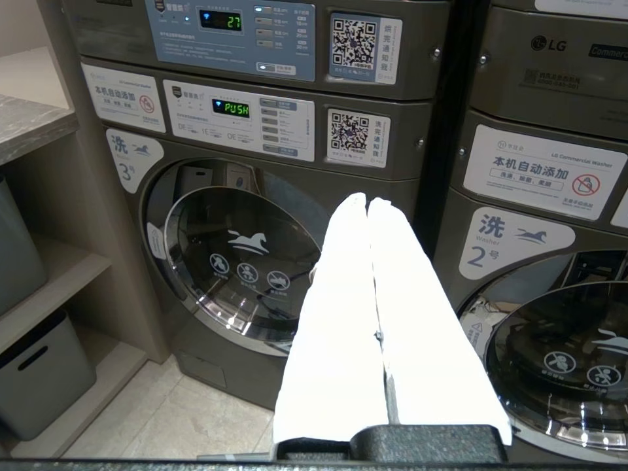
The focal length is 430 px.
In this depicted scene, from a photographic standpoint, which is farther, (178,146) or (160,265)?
(160,265)

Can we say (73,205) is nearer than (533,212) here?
No

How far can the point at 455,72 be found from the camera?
0.621 metres

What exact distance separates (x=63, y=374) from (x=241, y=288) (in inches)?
25.13

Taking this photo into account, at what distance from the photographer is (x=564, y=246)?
63.7cm

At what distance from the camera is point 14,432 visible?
1151 mm

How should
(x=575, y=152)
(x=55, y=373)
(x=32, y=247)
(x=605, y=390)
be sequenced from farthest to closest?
1. (x=55, y=373)
2. (x=32, y=247)
3. (x=605, y=390)
4. (x=575, y=152)

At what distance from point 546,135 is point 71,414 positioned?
4.586ft

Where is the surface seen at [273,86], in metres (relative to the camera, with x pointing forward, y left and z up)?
(0.676, 0.063, 0.235)

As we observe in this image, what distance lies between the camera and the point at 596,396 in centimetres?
78.9

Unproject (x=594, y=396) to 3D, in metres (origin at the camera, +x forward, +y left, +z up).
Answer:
(0.791, -0.535, -0.307)

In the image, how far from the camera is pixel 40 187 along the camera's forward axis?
1108 millimetres

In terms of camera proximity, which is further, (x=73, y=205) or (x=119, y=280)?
(x=119, y=280)

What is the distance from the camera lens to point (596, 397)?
0.791 metres

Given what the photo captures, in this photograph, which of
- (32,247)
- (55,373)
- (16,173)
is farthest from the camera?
(55,373)

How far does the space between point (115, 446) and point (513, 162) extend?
1.269 metres

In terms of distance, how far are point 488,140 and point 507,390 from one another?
21.40 inches

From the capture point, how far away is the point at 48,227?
121.2 cm

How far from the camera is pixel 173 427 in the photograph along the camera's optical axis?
49.73 inches

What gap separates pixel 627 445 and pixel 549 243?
50.5cm

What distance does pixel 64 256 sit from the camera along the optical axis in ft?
3.897

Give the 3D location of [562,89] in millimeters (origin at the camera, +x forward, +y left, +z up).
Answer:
(522, -309, 182)

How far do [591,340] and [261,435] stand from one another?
0.906 m
